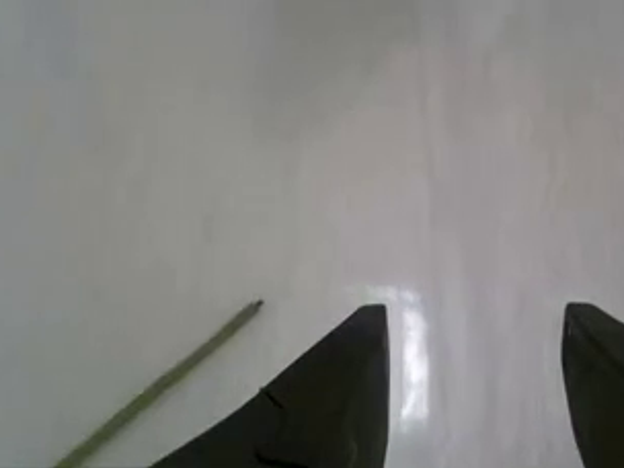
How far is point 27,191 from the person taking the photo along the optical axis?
0.910 ft

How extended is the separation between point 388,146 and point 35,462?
0.184 metres

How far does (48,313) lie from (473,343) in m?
0.167

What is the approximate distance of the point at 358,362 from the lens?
0.265ft

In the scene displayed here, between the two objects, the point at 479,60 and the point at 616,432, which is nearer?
the point at 616,432

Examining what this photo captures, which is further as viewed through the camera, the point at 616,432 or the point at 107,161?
the point at 107,161

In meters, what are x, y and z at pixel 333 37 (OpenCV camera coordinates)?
(0.011, -0.093, 0.314)

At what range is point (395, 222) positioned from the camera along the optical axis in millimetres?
288

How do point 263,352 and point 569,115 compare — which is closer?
point 263,352

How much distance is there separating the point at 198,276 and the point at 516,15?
20.6 cm

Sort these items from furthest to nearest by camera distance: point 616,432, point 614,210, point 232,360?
point 614,210 > point 232,360 > point 616,432

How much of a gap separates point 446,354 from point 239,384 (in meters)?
0.084

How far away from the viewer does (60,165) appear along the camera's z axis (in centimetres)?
28.2

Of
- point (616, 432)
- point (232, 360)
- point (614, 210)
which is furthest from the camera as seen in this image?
point (614, 210)

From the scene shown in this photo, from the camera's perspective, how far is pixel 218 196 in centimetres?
28.4

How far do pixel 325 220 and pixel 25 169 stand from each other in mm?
120

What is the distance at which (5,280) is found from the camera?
26.6 centimetres

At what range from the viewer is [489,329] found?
0.277m

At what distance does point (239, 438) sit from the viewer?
0.064 metres

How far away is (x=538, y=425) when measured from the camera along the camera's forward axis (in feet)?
0.872

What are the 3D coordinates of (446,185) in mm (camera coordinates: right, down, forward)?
(62, -22, 296)

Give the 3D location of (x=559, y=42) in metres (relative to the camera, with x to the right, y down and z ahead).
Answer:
(0.129, -0.100, 0.327)

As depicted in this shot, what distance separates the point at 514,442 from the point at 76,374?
171 millimetres
